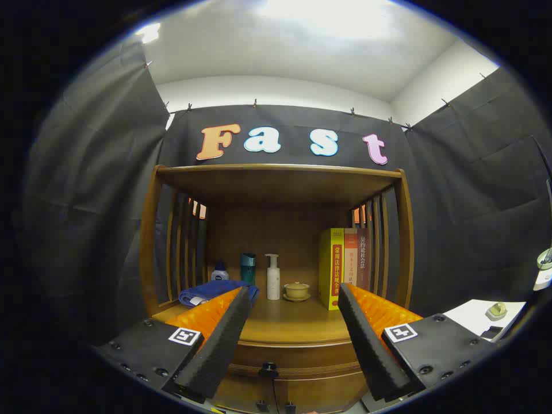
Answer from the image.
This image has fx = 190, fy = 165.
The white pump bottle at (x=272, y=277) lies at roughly 60.1 cm from the camera.
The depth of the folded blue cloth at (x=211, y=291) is 43.8 cm.
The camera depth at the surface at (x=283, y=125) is 148.5 cm.
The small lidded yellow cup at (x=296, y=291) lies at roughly 54.6 cm from the camera.
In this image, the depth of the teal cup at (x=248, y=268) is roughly 60.6 cm.
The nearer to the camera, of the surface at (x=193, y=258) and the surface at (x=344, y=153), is the surface at (x=193, y=258).
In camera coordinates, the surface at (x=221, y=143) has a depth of 134.2 cm.
